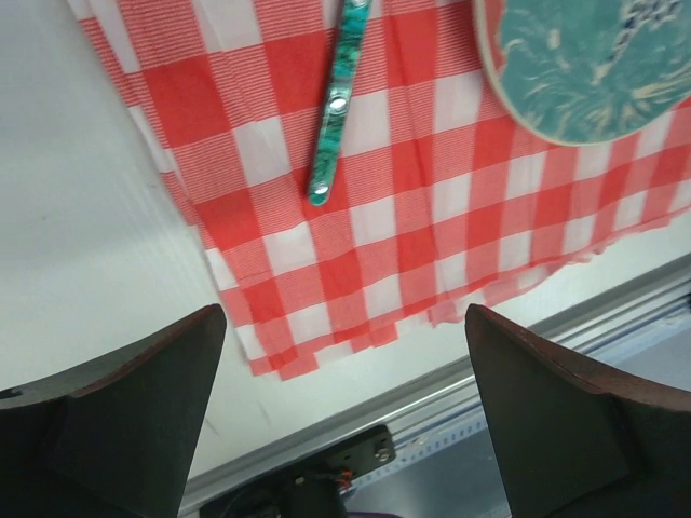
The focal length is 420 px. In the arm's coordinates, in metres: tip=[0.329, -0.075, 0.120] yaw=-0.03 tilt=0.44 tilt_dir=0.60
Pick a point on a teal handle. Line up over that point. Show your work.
Teal handle: pixel (325, 146)
Spot straight below the gripper: (263, 199)
Gap right in the picture ≈ 0.033 m
Gap up in the picture ≈ 0.028 m
Picture right, in the arm's axes = (cos(yaw), sin(yaw)) = (cos(-0.03), sin(-0.03)) = (1.000, -0.030)
Picture up, in the arm's axes = (-sin(yaw), cos(yaw)) = (0.030, 1.000)
Move = gap right × picture right + gap up × picture up = 0.033 × (1.000, -0.030) + 0.028 × (0.030, 1.000) = (0.034, 0.027) m
Goal = tip + move = (0.329, -0.075) + (0.034, 0.027) = (0.363, -0.048) m
Length of the move = √(0.034² + 0.027²) = 0.043 m
Lined up before the move (within 0.02 m)? 0.043 ≥ 0.02, so no
